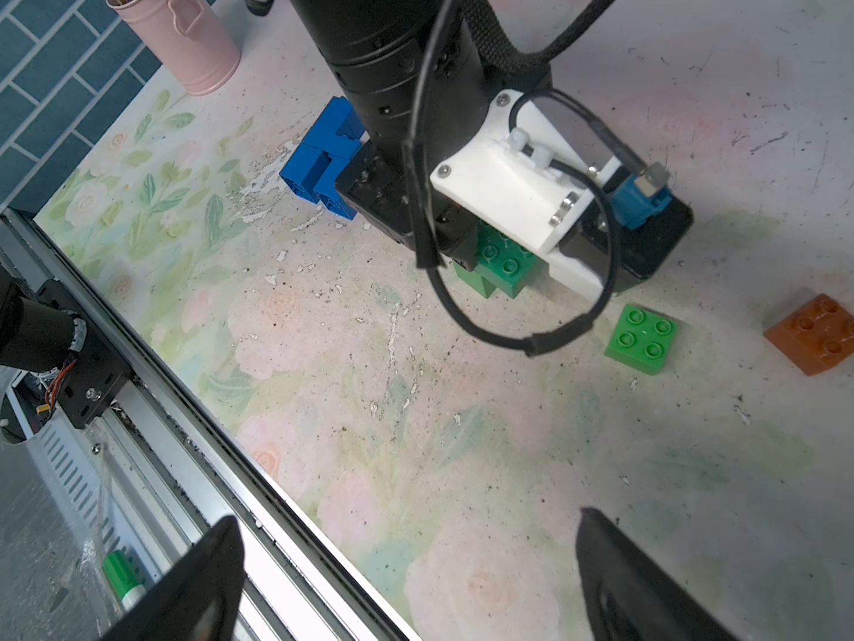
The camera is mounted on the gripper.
<question>Told to pick the object farther right in the photo, which should the robot choose: the orange brick @ column 819, row 335 or the square green brick @ column 644, row 333?</question>
<answer>the orange brick</answer>
<question>Turning the photo 90 degrees so its right edge becomes the bottom, would the orange brick @ column 819, row 335 be above or below the gripper?</question>
<answer>below</answer>
<question>If the image gets a direction arrow showing which way the square green brick @ column 644, row 333 must move to reach the gripper, does it point right or left?</question>
<answer>left</answer>
